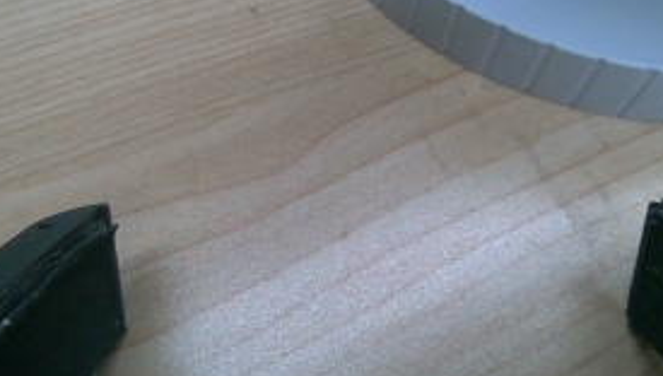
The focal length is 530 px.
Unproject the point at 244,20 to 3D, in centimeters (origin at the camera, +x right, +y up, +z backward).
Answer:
(-2.6, 5.0, -15.6)

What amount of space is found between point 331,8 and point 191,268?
8.9cm

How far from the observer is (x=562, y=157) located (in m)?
0.142

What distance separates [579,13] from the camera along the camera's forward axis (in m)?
0.141

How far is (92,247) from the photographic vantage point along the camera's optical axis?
8.0cm

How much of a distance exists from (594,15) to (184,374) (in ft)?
0.448

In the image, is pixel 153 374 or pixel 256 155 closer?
pixel 153 374

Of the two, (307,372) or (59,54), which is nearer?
(307,372)

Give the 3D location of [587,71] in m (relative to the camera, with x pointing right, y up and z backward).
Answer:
(0.066, 0.030, -0.137)

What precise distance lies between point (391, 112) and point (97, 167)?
79mm

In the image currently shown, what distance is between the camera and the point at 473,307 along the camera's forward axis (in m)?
0.123

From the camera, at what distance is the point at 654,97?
0.460 feet

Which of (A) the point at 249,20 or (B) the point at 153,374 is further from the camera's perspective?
(A) the point at 249,20

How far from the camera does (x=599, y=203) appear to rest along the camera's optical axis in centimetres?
13.6

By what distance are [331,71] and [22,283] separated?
0.103m

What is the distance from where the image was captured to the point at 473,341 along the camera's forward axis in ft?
0.391

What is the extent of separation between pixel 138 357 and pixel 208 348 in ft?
0.050

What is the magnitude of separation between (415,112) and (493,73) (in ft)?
0.083

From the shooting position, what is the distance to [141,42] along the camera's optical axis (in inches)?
5.94

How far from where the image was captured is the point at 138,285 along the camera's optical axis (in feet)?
0.397

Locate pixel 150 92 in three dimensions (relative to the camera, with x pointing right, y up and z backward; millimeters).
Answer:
(-50, 26, -144)
